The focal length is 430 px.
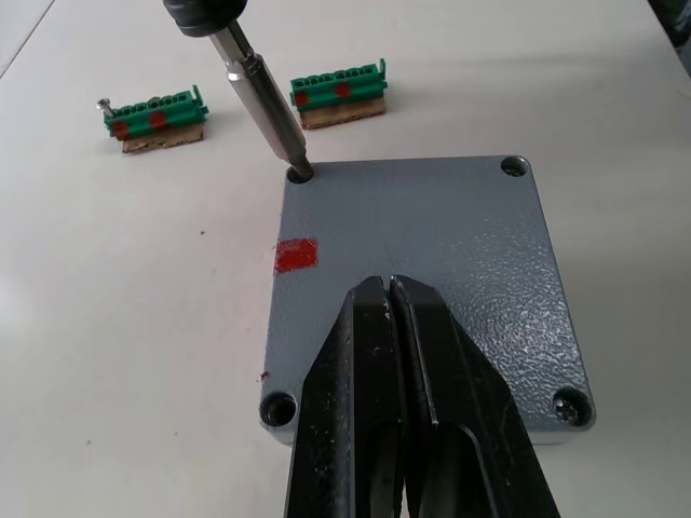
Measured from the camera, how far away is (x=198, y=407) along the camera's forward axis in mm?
150

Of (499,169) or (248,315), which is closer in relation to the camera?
(499,169)

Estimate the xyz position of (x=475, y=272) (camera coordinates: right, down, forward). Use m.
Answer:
(0.032, 0.004, 0.106)

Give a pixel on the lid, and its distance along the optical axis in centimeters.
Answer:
(433, 248), 11.0 centimeters

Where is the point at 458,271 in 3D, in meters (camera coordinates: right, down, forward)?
(0.028, 0.004, 0.106)

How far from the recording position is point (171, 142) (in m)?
0.216

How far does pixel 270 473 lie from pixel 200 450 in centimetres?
2.6

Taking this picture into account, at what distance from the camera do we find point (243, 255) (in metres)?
0.181

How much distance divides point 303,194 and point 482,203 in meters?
0.049

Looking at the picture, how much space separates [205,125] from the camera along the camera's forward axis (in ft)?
0.733

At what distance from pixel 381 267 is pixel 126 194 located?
0.501 ft

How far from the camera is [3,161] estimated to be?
220mm

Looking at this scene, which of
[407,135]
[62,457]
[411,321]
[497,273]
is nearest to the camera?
[411,321]

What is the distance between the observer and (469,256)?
108 millimetres

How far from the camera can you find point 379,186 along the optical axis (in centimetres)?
12.0

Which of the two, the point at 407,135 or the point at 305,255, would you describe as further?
the point at 407,135

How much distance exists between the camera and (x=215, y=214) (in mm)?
193
